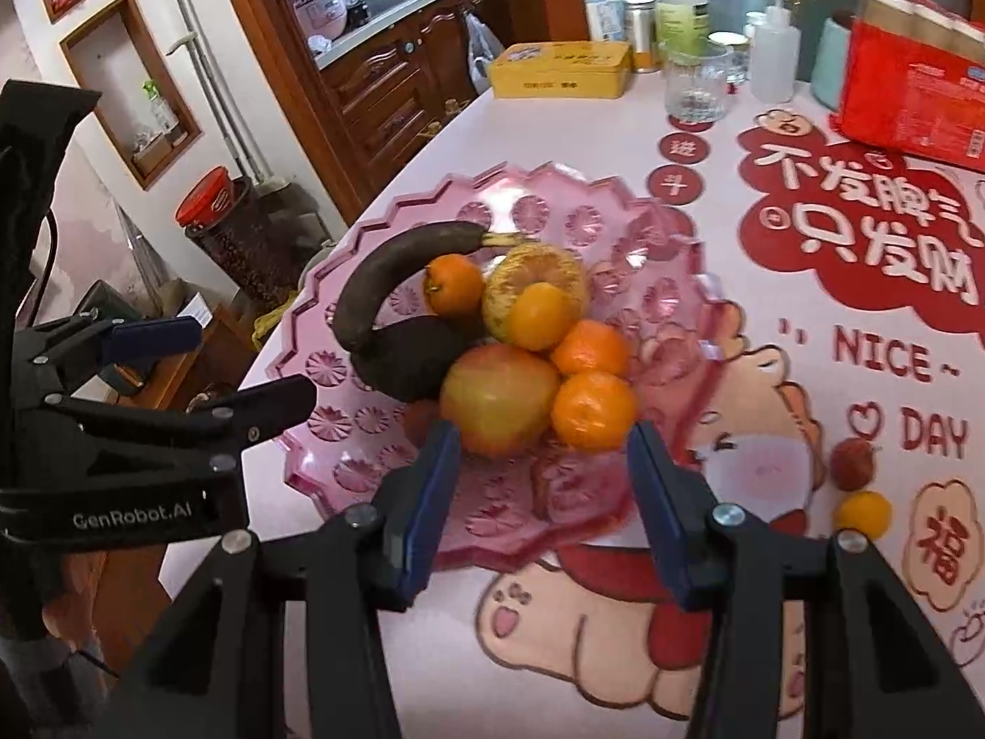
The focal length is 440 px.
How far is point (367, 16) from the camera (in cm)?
109.0
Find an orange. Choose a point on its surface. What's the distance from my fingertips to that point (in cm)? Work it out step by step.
Where the fingertips would meet: pixel (546, 437), depth ≈ 12.9 cm
Orange: pixel (595, 407), depth ≈ 20.0 cm
Forward = object depth - fingertip depth = 20.0 - 12.9 = 7.1 cm
Right of the fingertips ≈ 2.3 cm
Down from the fingertips ≈ 0.5 cm
Distance = √(forward² + right² + down²) = √(7.1² + 2.3² + 0.5²) = 7.5 cm
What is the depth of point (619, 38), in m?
0.551
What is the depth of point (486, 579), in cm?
21.6
